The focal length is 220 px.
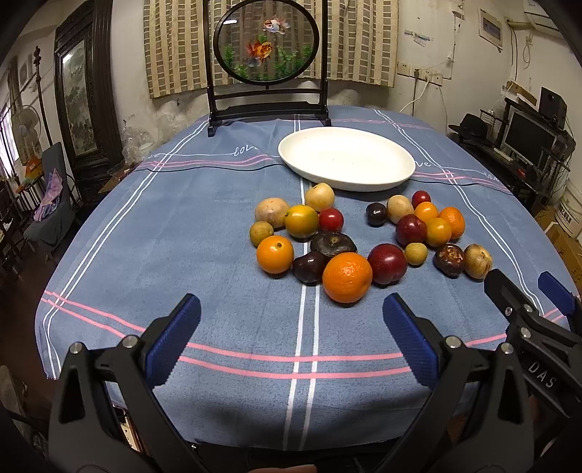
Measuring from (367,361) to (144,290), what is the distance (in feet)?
0.751

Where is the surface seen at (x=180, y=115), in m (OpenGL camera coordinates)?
(-0.705, 0.739, -1.173)

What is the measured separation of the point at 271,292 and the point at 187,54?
1.373 m

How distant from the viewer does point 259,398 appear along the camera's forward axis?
12.5 cm

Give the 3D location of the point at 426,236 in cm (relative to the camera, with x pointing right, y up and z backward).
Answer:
(16.6, -0.7, -23.8)

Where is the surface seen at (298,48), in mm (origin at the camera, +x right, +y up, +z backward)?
(21, 521, -485)

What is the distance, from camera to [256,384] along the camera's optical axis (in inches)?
5.27

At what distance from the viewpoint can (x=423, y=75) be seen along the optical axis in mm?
953

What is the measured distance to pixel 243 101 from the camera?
113.6cm

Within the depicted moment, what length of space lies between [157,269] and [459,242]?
1.292ft

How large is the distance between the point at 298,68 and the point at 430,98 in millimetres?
1083

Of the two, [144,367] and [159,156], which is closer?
[144,367]

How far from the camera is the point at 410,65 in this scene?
93.0 cm

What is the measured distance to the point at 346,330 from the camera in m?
0.171

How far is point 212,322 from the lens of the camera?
17.7cm

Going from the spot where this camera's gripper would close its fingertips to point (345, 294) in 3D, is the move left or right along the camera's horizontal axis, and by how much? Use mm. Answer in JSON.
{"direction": "right", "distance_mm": 45}

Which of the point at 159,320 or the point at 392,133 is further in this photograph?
the point at 392,133

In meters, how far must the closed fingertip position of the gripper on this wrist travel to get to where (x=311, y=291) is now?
0.083

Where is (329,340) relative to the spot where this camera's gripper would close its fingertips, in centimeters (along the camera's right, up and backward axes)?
(3.1, -5.3, -3.2)

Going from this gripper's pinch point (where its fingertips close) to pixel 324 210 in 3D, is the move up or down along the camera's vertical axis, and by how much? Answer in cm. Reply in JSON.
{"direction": "up", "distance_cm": 5.8}

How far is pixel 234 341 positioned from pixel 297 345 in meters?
0.051

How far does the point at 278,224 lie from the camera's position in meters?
0.267

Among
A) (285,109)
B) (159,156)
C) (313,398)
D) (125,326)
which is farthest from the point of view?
(285,109)

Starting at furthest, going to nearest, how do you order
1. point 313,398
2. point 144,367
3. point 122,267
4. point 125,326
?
point 122,267 → point 125,326 → point 313,398 → point 144,367

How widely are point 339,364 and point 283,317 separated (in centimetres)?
6.5

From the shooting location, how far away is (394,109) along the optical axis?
1.128 m

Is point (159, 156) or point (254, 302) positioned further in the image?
point (159, 156)
